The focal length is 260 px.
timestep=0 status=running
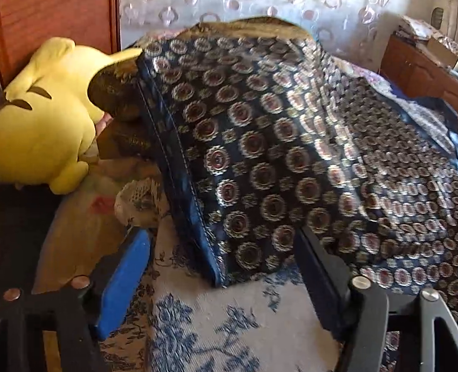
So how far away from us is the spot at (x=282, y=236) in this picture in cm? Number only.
13.7

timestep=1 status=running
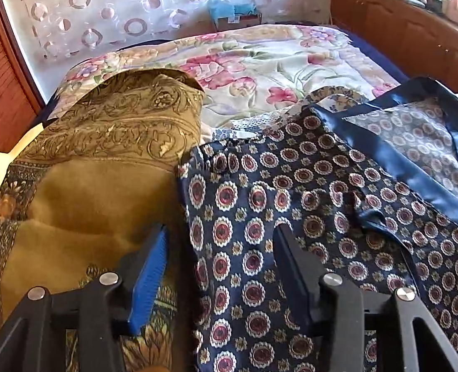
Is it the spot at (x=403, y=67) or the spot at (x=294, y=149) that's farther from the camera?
spot at (x=403, y=67)

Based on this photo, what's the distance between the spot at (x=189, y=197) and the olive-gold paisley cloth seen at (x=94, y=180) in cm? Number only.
5.4

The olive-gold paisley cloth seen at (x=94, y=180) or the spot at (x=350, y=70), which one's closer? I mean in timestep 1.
olive-gold paisley cloth seen at (x=94, y=180)

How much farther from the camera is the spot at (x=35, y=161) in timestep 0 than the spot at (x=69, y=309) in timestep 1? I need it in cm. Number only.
28.7

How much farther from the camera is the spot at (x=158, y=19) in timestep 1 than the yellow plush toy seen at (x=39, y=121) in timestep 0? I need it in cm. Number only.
107.2

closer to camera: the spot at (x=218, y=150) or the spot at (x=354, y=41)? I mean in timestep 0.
spot at (x=218, y=150)

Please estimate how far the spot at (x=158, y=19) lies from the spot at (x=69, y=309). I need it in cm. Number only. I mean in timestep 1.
182.3

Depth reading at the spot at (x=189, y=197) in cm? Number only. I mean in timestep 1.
11.6

